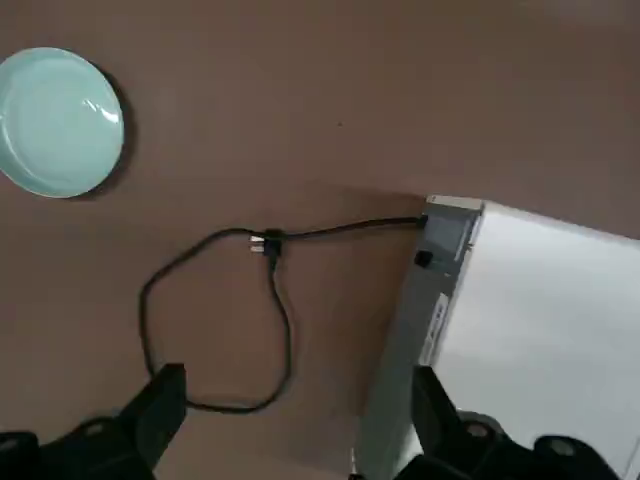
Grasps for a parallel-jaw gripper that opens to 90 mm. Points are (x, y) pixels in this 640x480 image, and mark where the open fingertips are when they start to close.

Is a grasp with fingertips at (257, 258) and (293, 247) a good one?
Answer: Yes

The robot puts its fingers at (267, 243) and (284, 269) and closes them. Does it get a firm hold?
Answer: No

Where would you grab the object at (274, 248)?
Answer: [[261, 260], [291, 252]]

